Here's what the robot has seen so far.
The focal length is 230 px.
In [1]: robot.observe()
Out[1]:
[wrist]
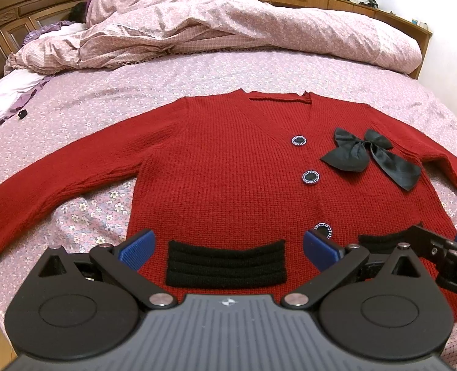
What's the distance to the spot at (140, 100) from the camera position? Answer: From where the picture was taken, the spot at (140, 100) is about 424 mm away.
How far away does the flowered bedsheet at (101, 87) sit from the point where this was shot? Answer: The camera is separated from the flowered bedsheet at (101, 87) by 500 mm.
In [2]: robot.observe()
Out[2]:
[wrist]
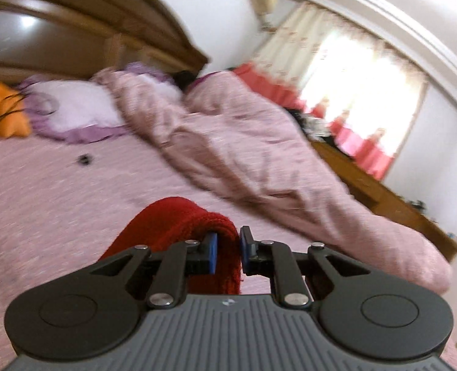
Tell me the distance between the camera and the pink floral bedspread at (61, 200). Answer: The distance between the lens and the pink floral bedspread at (61, 200) is 321 mm.
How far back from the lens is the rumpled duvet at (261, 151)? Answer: The distance from the camera to the rumpled duvet at (261, 151) comes out to 771 mm.
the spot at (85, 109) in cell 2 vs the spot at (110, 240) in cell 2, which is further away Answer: Given the spot at (85, 109) in cell 2 and the spot at (110, 240) in cell 2, the farther one from the lens is the spot at (85, 109) in cell 2.
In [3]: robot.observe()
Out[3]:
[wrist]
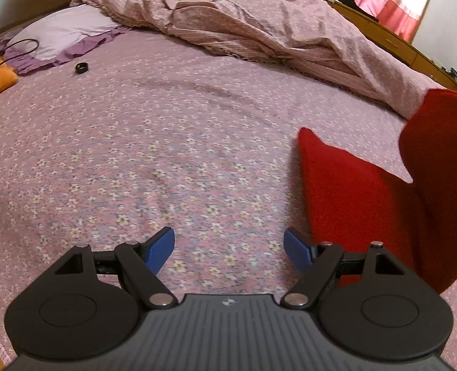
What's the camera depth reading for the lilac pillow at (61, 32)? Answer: The lilac pillow at (61, 32) has a depth from the camera of 396 mm.
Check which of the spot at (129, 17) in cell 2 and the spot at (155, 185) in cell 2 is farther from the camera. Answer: Between the spot at (155, 185) in cell 2 and the spot at (129, 17) in cell 2, the one that lies farther from the camera is the spot at (129, 17) in cell 2.
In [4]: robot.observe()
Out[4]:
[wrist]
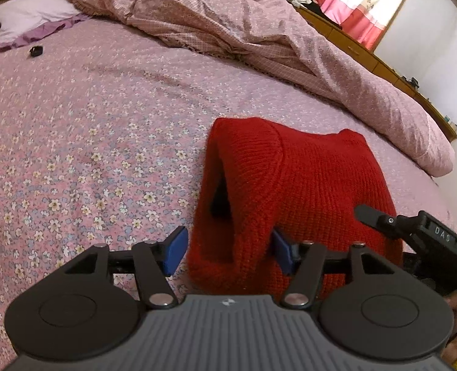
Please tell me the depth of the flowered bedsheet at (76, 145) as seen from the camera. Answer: The range from the camera to the flowered bedsheet at (76, 145) is 202 mm.
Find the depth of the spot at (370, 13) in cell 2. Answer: The distance between the lens and the spot at (370, 13) in cell 2 is 1705 mm.
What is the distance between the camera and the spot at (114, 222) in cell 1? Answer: Judging by eye, the spot at (114, 222) in cell 1 is 236 mm from the camera.
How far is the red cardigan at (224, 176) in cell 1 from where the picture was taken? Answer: Along the camera's viewing axis, the red cardigan at (224, 176) in cell 1 is 271 mm out.
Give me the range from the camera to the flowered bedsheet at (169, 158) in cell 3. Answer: Along the camera's viewing axis, the flowered bedsheet at (169, 158) in cell 3 is 262 mm out.
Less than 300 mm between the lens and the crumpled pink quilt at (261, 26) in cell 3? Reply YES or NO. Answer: NO
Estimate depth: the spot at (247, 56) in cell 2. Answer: Looking through the camera, the spot at (247, 56) in cell 2 is about 2503 mm away.
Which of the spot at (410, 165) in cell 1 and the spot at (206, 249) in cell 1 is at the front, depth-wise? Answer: Between the spot at (206, 249) in cell 1 and the spot at (410, 165) in cell 1, the nearer to the camera turns out to be the spot at (206, 249) in cell 1.
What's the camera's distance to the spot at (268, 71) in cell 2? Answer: Seen from the camera, the spot at (268, 71) in cell 2 lies at a depth of 2452 mm.
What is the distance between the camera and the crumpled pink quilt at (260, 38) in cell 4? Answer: The crumpled pink quilt at (260, 38) in cell 4 lies at roughly 473 mm from the camera.
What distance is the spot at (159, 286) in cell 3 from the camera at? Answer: The camera is separated from the spot at (159, 286) in cell 3 by 67 mm.
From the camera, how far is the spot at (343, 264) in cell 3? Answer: In camera coordinates, the spot at (343, 264) in cell 3 has a depth of 88 mm.
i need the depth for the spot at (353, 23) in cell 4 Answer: The range from the camera to the spot at (353, 23) in cell 4 is 1734 mm.
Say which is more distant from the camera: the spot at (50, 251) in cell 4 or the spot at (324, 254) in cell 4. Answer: Comparing the spot at (50, 251) in cell 4 with the spot at (324, 254) in cell 4, the object at greater depth is the spot at (50, 251) in cell 4.
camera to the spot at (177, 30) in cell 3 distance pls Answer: The depth of the spot at (177, 30) in cell 3 is 508 mm.
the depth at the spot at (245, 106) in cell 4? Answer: The spot at (245, 106) in cell 4 lies at roughly 399 mm from the camera.
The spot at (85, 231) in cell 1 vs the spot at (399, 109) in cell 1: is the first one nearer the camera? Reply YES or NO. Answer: YES
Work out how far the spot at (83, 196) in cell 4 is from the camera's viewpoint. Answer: The camera is separated from the spot at (83, 196) in cell 4 by 172 mm.
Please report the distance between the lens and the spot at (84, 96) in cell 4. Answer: Seen from the camera, the spot at (84, 96) in cell 4 lies at a depth of 252 mm.
